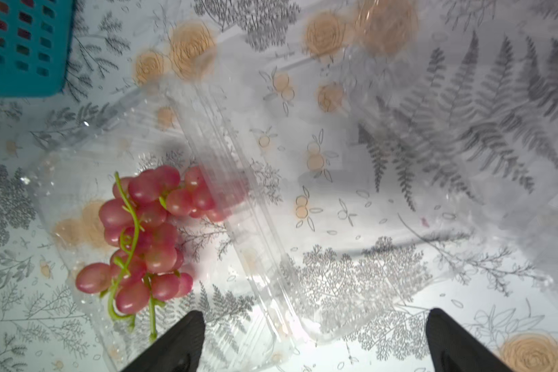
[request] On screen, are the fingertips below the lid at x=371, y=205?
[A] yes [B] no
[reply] A
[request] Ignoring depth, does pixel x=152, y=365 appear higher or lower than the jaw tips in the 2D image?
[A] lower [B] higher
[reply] A
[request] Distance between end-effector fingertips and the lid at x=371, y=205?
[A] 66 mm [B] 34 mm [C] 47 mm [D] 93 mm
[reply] D
